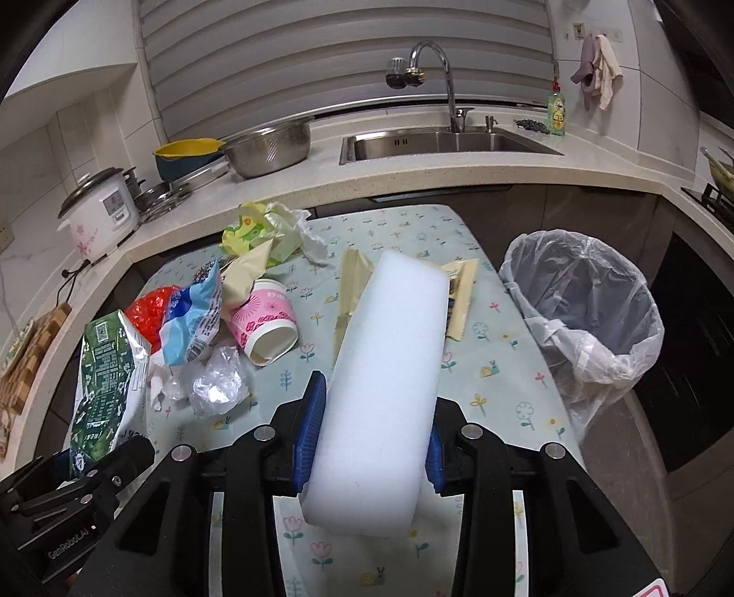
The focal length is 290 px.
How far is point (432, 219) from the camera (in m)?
0.450
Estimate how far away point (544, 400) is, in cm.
19.8
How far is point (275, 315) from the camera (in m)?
0.273
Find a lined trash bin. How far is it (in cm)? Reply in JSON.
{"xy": [587, 305], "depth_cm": 38.9}
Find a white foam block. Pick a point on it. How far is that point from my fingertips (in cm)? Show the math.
Where the fingertips would meet: at (371, 387), depth: about 12.9 cm
White foam block: at (368, 469), depth: about 7.1 cm
Ahead = object depth - fingertip depth = 7.1 - 12.9 = -5.8 cm
Right of the fingertips: about -0.1 cm
Down from the fingertips: about 0.9 cm
Total distance = sqrt(ahead^2 + right^2 + down^2) = sqrt((-5.8)^2 + (-0.1)^2 + 0.9^2) = 5.9 cm
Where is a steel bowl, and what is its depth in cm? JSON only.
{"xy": [266, 150], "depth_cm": 58.2}
